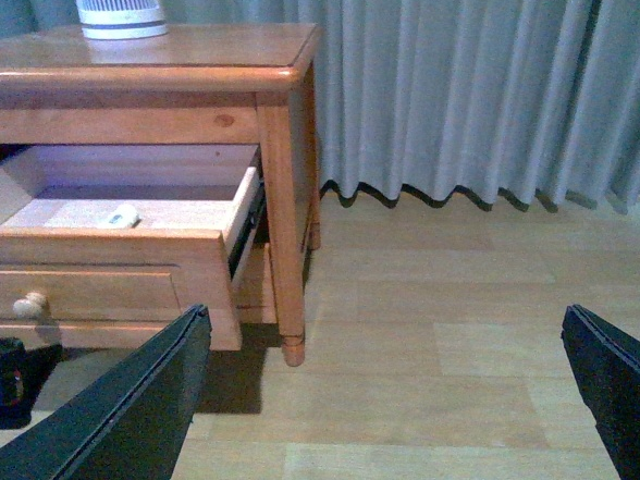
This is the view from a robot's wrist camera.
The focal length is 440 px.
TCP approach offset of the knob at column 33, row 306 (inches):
8.8
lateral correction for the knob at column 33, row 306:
left
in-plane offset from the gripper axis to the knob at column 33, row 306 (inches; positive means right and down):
-11.7, 7.5
